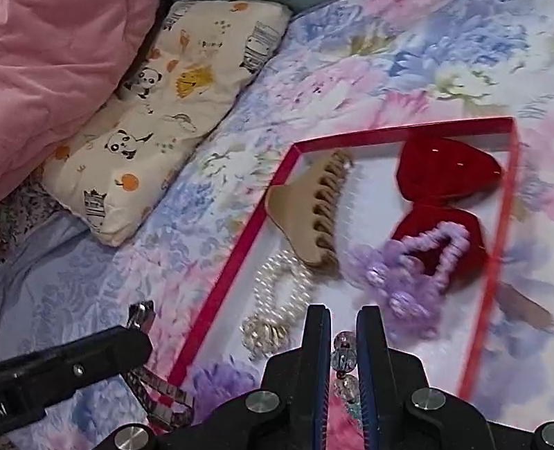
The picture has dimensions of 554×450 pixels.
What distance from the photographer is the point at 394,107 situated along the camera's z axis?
0.38 m

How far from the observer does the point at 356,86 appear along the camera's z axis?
0.44 metres

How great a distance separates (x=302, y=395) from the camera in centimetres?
8.3

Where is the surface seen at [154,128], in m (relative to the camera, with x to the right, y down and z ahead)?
(-0.181, -0.138, 0.596)

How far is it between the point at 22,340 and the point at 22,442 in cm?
15.2

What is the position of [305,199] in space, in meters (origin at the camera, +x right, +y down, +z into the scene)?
(0.022, -0.021, 0.338)

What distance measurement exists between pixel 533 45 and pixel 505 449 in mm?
380

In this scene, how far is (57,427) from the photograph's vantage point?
1.195 feet

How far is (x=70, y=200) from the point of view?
56.3 centimetres

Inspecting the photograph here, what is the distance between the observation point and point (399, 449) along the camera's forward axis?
6.7cm

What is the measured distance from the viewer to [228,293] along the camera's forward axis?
0.35 m

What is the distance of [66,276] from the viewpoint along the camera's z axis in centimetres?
58.3

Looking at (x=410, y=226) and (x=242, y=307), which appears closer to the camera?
(x=410, y=226)

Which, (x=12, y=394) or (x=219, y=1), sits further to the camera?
(x=219, y=1)

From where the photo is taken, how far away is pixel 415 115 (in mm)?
355

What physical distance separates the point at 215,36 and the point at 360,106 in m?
0.32

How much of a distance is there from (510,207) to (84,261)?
560mm

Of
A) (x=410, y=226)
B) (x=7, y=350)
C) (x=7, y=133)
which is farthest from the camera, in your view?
(x=7, y=350)

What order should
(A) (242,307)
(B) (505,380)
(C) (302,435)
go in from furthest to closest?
1. (A) (242,307)
2. (B) (505,380)
3. (C) (302,435)

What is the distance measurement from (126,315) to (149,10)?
50.2 centimetres

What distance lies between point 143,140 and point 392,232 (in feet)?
1.36

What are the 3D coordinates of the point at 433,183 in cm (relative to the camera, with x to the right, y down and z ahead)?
(10.8, -2.9, 28.0)

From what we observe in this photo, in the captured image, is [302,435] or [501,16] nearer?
[302,435]
